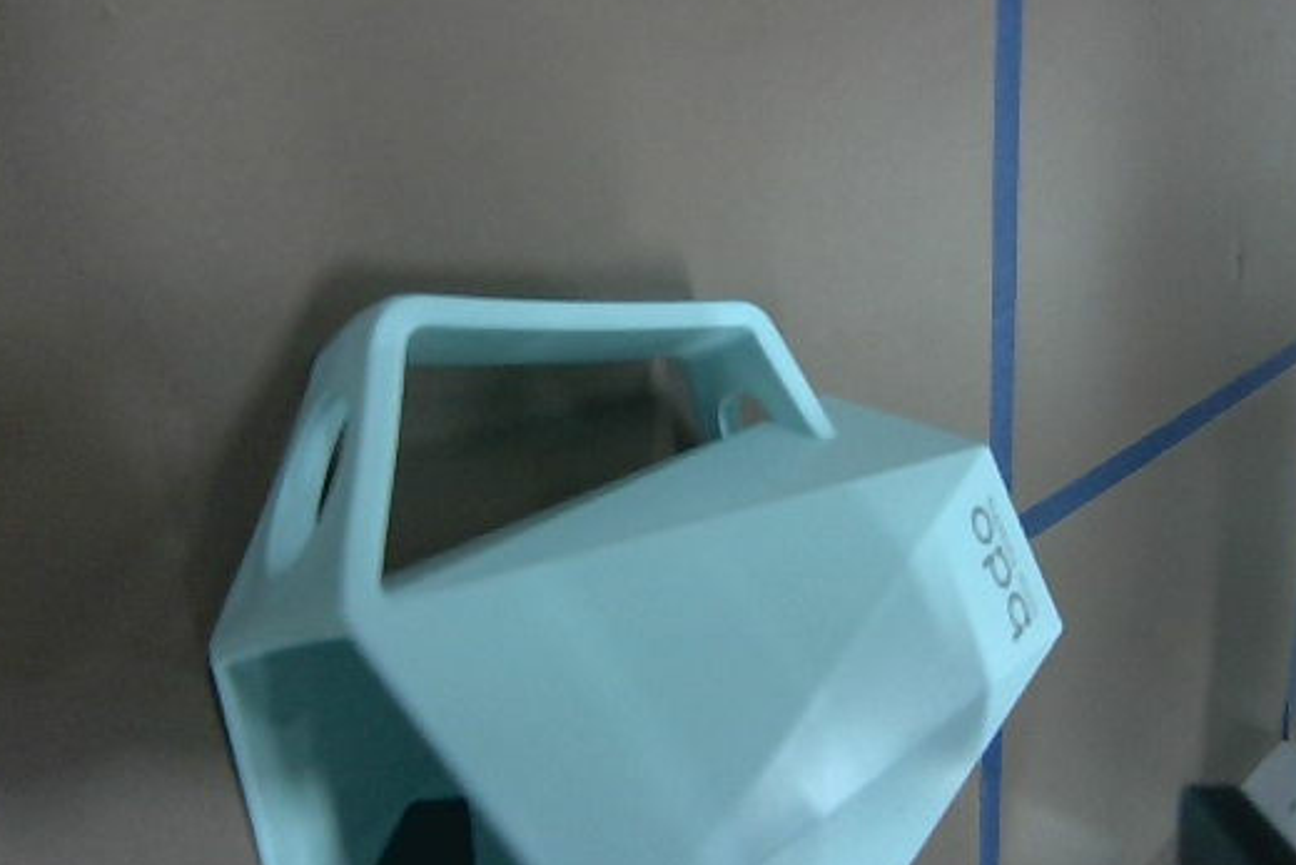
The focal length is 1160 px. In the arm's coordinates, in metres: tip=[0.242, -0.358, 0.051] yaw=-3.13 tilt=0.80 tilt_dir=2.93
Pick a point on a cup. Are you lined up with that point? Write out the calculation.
Cup: at (674, 674)
Where the gripper would land if lowered vertically: (819, 817)
Error right in the picture: about -0.027 m
Error up in the picture: about 0.034 m
Picture right, in the arm's axes = (cos(yaw), sin(yaw)) = (cos(-3.13), sin(-3.13)) = (-1.000, -0.012)
Picture up, in the arm's axes = (-sin(yaw), cos(yaw)) = (0.012, -1.000)
Move = error right * picture right + error up * picture up = -0.027 * (-1.000, -0.012) + 0.034 * (0.012, -1.000) = (0.027, -0.034) m
Goal = tip + move = (0.242, -0.358) + (0.027, -0.034) = (0.269, -0.392) m
Distance to move = sqrt(0.027^2 + (-0.034)^2) = 0.043 m
Lined up (within 0.02 m)? 0.043 >= 0.02, so no
